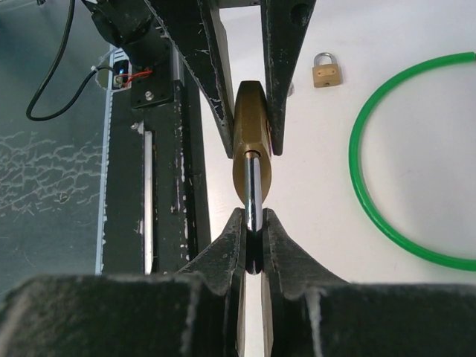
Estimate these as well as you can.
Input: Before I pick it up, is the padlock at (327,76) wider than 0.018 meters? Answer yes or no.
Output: yes
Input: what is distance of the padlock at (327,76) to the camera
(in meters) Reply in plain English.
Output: The camera sees the padlock at (327,76) at a depth of 0.454 meters.
